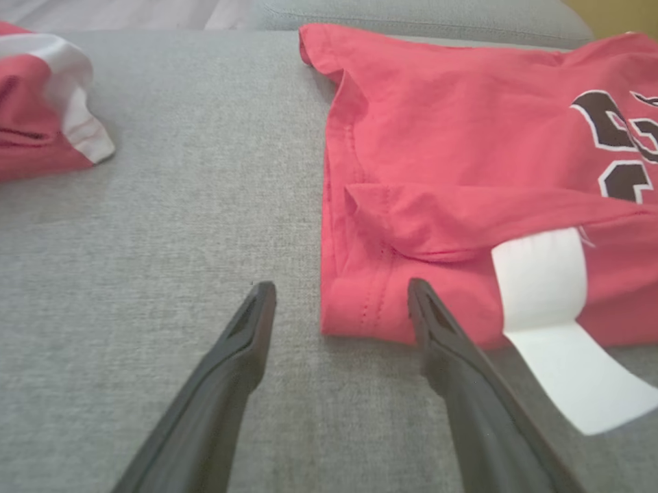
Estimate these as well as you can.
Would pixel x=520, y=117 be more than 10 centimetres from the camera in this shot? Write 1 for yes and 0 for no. 1
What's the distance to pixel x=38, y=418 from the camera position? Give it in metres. 0.100 metres
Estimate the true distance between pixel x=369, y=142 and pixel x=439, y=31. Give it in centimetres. 41.5 centimetres
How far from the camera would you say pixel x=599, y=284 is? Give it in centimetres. 10.2 centimetres
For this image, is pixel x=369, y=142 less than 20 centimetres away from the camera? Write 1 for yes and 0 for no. 1
